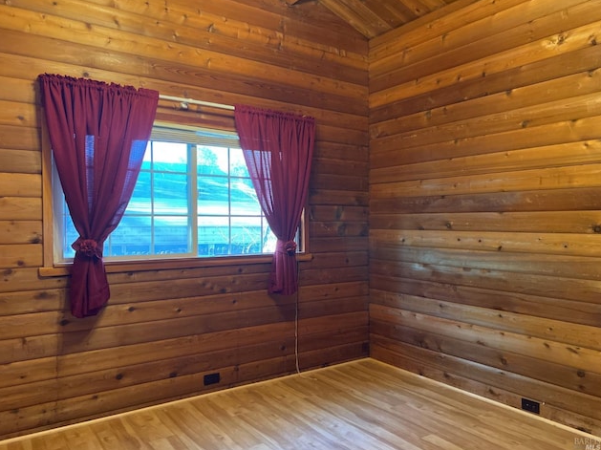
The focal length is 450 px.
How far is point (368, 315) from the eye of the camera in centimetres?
426

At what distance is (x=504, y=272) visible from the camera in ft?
10.4

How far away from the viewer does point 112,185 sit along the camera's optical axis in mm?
2921

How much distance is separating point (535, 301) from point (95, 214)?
2929 mm

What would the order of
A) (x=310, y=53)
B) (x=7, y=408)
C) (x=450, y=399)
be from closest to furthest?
(x=7, y=408)
(x=450, y=399)
(x=310, y=53)

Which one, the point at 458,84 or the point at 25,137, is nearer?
the point at 25,137

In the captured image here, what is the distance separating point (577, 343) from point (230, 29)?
10.7 ft

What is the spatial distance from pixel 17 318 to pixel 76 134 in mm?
1185

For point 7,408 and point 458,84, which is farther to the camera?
point 458,84

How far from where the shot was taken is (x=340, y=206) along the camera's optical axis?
4085 millimetres

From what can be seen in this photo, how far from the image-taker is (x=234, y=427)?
283cm

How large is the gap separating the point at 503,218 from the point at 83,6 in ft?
10.4

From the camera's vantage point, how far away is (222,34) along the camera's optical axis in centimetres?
345

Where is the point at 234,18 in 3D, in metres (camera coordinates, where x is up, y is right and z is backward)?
(1.60, -0.51, -3.50)

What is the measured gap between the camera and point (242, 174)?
3.67 m

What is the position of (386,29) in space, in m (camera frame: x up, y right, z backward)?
(1.76, 0.77, -4.05)

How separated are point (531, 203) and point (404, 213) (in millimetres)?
1110

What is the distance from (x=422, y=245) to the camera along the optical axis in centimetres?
375

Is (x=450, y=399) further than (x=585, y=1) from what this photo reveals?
Yes

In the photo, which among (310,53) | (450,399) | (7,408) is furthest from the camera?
(310,53)

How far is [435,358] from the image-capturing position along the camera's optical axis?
3.64 meters

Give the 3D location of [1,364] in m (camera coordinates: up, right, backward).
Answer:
(-0.84, -1.80, -2.70)

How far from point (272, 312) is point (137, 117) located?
1.81m
